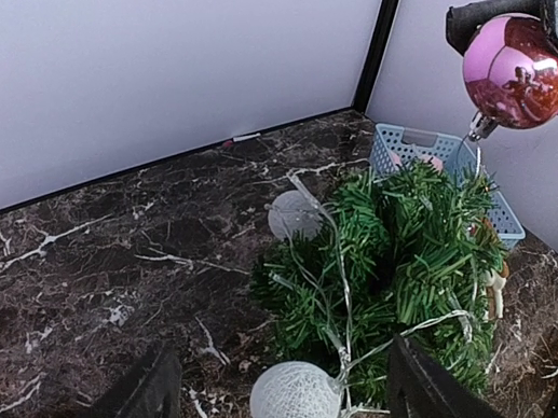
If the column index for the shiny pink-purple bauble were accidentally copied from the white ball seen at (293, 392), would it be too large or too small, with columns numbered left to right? too small
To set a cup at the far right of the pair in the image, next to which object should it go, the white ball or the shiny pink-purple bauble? the shiny pink-purple bauble
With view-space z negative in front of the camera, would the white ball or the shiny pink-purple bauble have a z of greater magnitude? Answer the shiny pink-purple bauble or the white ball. the white ball
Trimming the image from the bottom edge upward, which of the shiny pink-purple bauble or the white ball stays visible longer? the shiny pink-purple bauble
